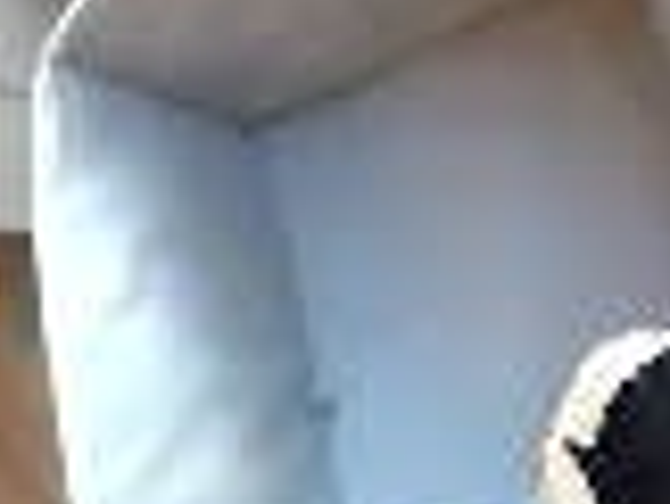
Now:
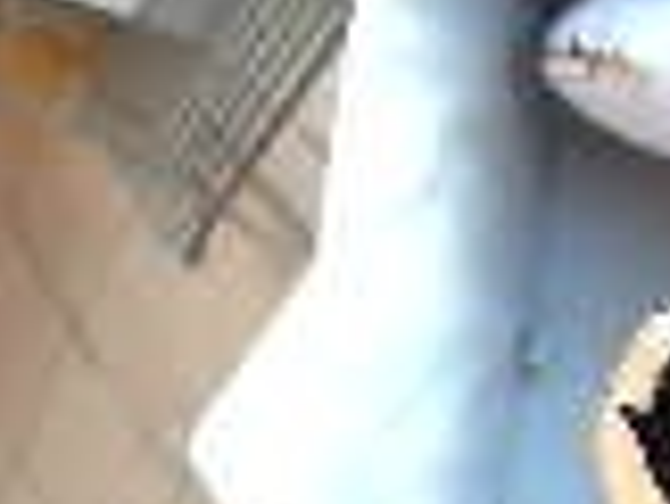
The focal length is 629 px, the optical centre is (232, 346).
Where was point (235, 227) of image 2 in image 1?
hidden
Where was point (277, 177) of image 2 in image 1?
hidden
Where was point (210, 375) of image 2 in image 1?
out of view
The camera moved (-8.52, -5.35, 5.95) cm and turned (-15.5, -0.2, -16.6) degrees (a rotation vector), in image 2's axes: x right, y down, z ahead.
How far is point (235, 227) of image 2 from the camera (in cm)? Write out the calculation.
Match in image 1: hidden, so can't triangulate
Depth ~ 142.4 cm
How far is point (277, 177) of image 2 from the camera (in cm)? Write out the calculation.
Match in image 1: hidden, so can't triangulate
Depth ~ 133.9 cm
